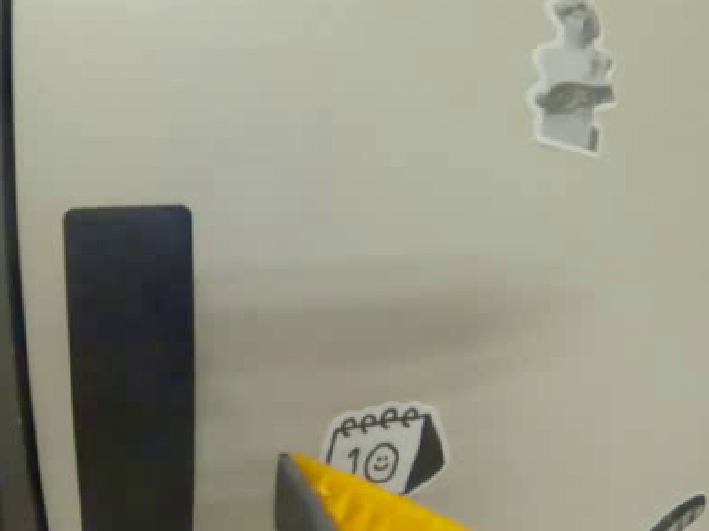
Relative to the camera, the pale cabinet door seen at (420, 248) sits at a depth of 7.0 in.
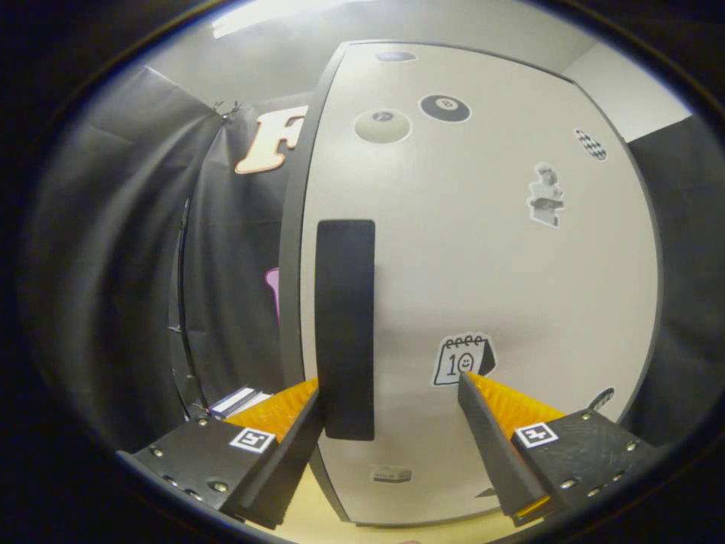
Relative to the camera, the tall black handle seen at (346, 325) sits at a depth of 4.6 in.
